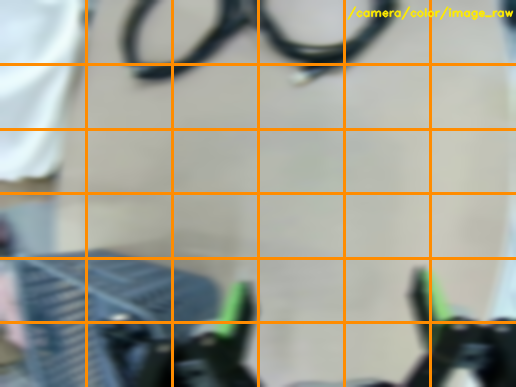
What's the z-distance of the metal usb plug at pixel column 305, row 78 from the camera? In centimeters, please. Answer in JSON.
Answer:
{"answer_cm": 27.1}
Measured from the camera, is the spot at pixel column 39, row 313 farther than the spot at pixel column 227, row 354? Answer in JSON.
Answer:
{"answer": true}
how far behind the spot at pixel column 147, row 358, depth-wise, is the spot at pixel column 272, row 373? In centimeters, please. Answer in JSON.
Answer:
{"answer_cm": 20.4}
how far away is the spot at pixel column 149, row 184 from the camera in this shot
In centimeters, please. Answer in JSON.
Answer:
{"answer_cm": 32.9}
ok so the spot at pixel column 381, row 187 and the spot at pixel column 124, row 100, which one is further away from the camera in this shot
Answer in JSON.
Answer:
{"answer": "spot at pixel column 124, row 100"}
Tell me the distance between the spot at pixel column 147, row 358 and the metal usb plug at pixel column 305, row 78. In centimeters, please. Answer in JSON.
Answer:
{"answer_cm": 26.8}
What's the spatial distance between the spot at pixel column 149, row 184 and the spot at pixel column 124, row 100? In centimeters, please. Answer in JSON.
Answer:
{"answer_cm": 12.2}
